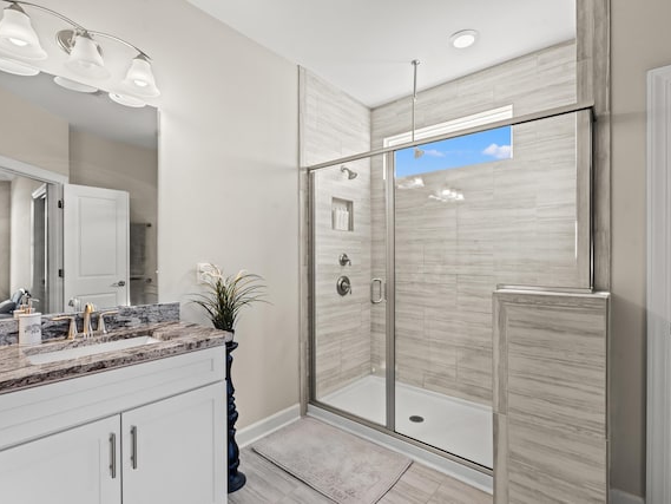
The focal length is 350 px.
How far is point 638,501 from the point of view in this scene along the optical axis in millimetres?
1524

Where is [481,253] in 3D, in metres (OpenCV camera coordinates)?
(0.97, 0.01, 2.25)

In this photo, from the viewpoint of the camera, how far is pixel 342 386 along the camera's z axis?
2752 mm

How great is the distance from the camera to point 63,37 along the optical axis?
5.34 ft

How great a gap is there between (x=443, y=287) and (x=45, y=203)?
2.29 m

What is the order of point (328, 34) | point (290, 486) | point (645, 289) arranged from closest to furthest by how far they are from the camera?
point (645, 289)
point (290, 486)
point (328, 34)

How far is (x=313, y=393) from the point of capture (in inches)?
108

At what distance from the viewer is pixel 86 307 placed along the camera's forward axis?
164 centimetres

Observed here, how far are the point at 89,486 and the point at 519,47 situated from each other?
326 centimetres

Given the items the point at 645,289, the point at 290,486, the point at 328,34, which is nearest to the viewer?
the point at 645,289

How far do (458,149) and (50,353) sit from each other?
235 cm

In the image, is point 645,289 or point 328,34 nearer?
point 645,289

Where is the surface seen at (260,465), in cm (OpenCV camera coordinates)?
(-44, 126, 209)

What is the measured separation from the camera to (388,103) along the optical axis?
3273mm

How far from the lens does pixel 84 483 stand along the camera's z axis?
3.97 ft

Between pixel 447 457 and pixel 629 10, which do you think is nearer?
pixel 629 10

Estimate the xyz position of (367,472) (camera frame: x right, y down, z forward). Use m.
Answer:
(0.19, 1.27, 2.00)

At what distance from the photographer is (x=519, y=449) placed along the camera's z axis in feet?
4.96

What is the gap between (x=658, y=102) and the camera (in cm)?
148

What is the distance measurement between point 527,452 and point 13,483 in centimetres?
185

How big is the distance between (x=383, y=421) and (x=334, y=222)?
1.48 meters

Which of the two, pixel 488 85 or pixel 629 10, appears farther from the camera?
pixel 488 85

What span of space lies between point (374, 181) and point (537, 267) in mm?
1189
